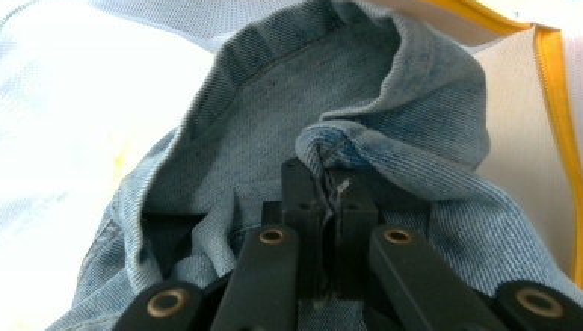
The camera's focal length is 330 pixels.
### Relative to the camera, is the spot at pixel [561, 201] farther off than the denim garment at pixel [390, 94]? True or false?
True

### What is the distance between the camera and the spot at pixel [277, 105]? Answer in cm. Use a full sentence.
The spot at pixel [277, 105] appears at a camera distance of 11.6 cm.

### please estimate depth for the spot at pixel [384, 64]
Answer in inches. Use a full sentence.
The spot at pixel [384, 64] sits 4.4 in from the camera.

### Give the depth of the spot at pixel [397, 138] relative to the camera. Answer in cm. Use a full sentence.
The estimated depth of the spot at pixel [397, 138] from the camera is 9.9 cm.

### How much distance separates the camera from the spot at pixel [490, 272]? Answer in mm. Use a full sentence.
From the viewpoint of this photo, the spot at pixel [490, 272] is 81 mm away.

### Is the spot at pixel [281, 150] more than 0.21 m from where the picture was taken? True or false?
False

